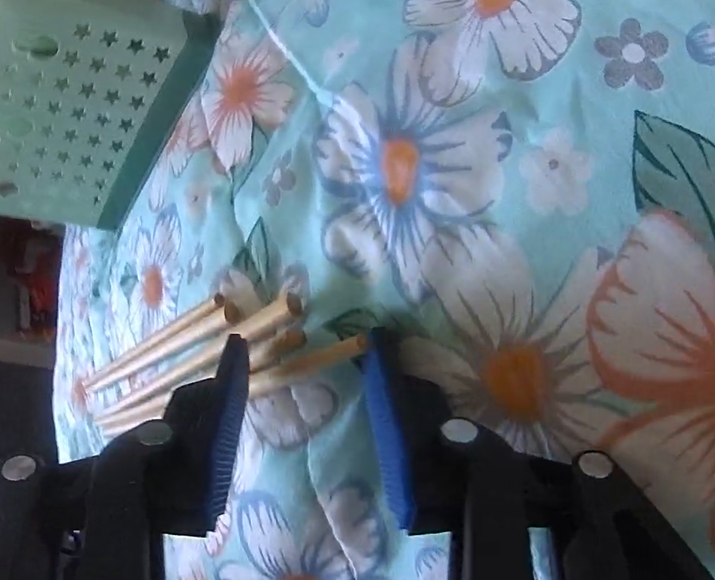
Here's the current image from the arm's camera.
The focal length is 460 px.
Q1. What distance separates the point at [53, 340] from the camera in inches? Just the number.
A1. 33.8

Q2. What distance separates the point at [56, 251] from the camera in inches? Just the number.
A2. 35.6

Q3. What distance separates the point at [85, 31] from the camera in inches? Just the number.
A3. 7.1

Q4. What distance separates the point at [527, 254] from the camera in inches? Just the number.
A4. 3.7

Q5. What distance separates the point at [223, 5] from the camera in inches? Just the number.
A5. 9.0

